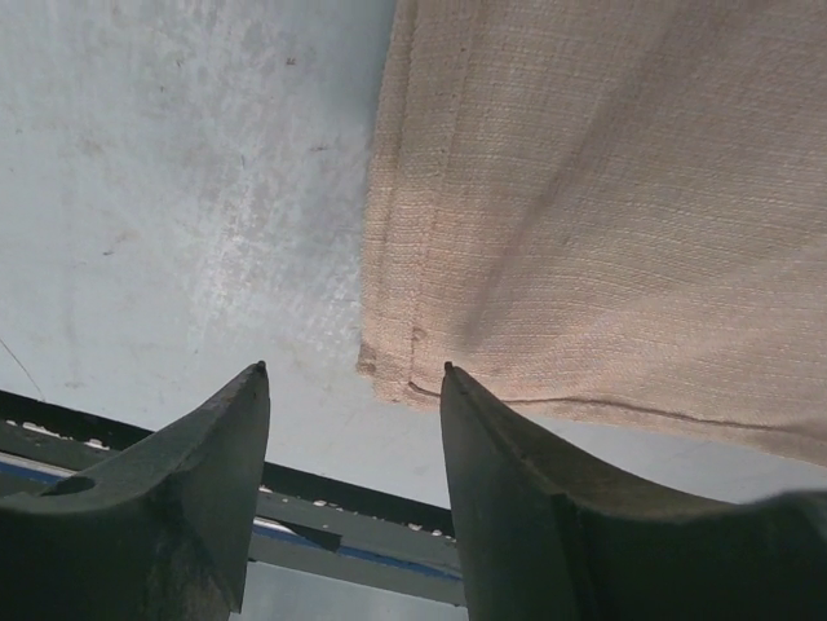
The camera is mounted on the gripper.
**Question:** Under 17 cm from my fingertips to the cloth at 635,233? (Y/N)
**Answer:** Y.

